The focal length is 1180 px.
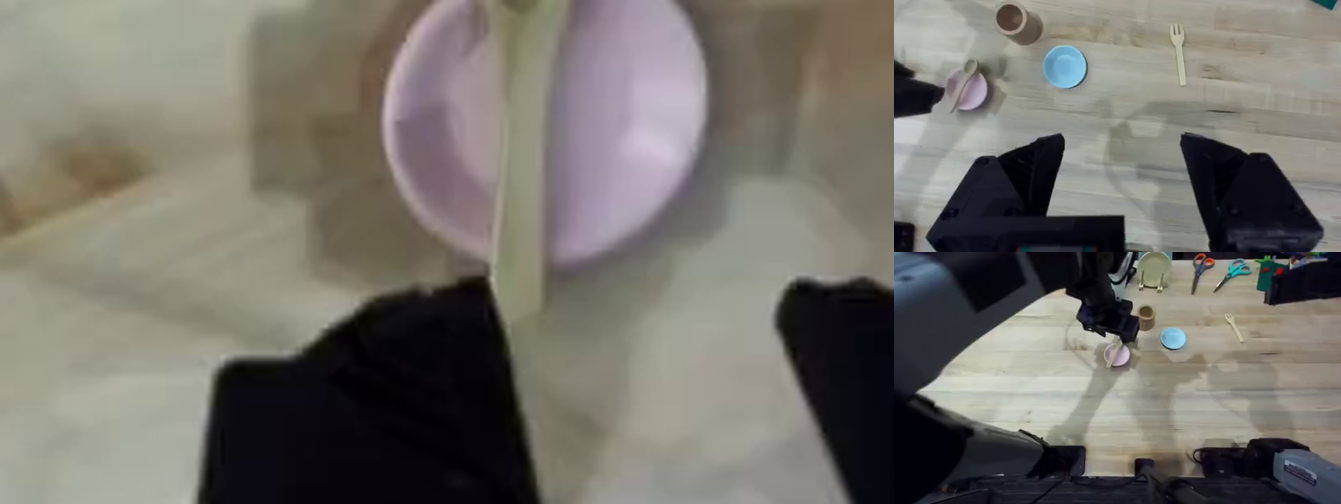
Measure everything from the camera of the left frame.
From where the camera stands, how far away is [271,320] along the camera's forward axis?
311 mm

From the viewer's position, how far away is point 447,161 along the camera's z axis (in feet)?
0.963

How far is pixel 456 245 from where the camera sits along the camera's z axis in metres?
0.300

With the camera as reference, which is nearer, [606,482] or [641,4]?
[641,4]

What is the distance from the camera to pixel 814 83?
1.012 ft

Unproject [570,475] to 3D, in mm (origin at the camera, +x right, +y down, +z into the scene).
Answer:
(35, 65, 347)

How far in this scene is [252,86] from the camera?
28.4cm

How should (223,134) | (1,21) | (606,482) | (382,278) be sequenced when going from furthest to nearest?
1. (606,482)
2. (382,278)
3. (223,134)
4. (1,21)

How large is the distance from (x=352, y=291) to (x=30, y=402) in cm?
9.1

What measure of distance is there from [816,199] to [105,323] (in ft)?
0.627

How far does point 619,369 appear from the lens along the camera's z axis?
13.18 inches

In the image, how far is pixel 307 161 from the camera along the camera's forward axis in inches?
11.60

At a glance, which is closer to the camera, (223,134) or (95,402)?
(223,134)

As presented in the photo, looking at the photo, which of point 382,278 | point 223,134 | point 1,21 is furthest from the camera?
point 382,278

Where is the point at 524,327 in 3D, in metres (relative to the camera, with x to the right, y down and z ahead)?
(0.021, 0.020, 0.325)

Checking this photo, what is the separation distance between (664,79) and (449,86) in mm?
53

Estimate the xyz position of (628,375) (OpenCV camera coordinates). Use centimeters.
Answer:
(5.1, 3.4, 33.6)

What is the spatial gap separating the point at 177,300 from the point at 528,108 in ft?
0.340

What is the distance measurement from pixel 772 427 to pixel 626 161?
0.102 m

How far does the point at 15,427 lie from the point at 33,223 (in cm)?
6.0

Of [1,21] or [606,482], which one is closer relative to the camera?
[1,21]

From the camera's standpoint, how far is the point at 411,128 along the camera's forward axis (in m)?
0.285

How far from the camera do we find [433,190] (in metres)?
0.294
